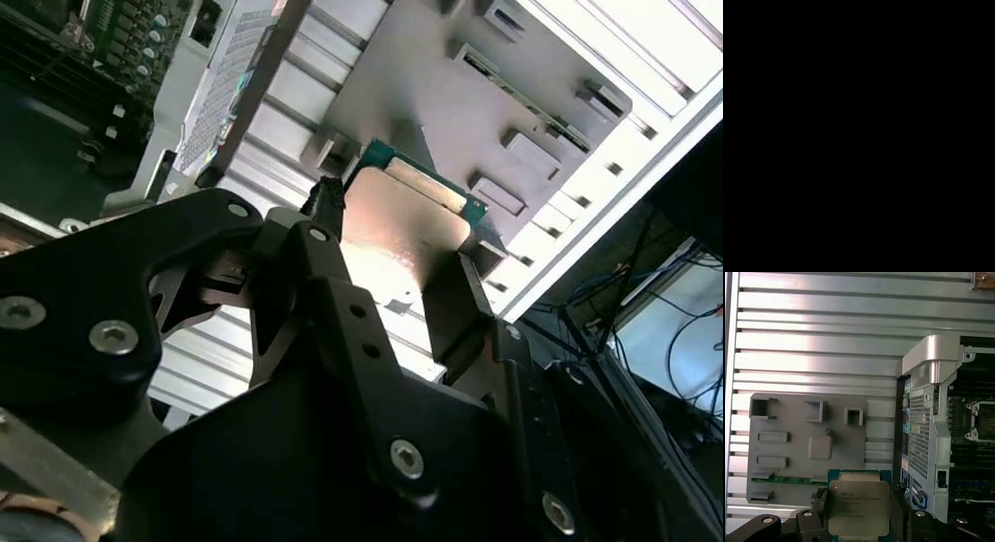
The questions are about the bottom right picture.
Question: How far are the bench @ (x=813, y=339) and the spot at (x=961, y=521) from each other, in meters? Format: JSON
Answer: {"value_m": 0.392}

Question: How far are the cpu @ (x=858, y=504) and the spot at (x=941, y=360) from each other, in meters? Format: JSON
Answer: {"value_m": 0.191}

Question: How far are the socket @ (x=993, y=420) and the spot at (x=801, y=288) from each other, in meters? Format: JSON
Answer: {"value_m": 0.439}

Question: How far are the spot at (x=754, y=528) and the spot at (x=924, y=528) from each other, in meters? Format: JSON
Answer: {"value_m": 0.074}

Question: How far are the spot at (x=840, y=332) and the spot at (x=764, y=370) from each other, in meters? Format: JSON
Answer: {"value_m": 0.166}

